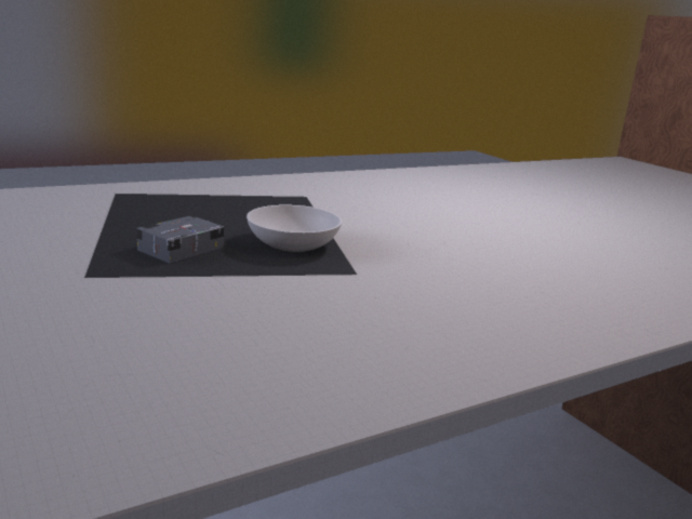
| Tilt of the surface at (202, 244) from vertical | 0° |
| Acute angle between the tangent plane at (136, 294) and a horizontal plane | 0° |
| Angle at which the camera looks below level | 20° |
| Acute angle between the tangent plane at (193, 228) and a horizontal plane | 2° |
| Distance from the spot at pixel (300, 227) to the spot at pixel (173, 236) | 216mm |
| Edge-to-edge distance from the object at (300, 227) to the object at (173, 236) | 36mm |
